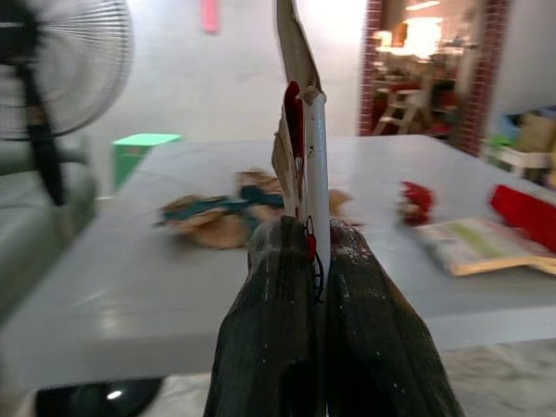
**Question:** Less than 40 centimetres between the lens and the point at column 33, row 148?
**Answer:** nope

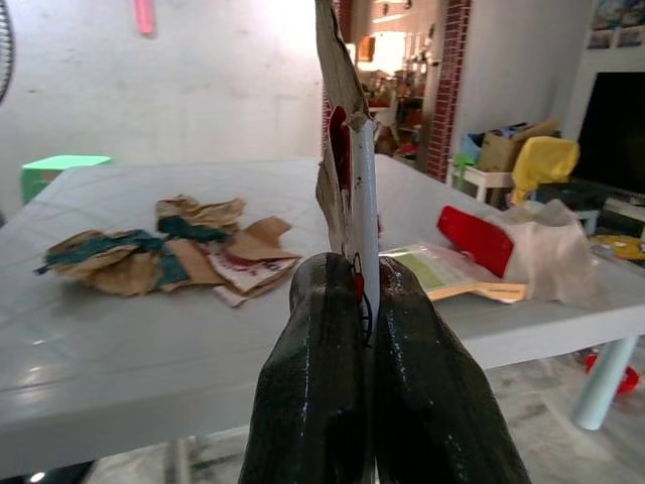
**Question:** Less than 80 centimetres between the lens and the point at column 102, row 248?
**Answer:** yep

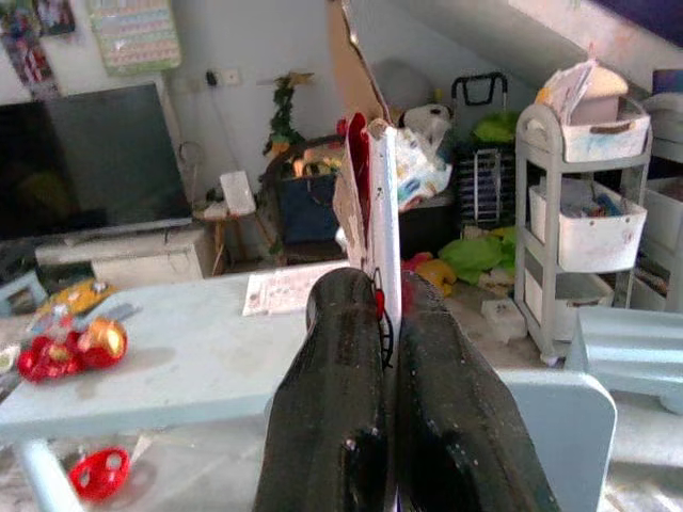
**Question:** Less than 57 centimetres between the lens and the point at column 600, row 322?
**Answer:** nope

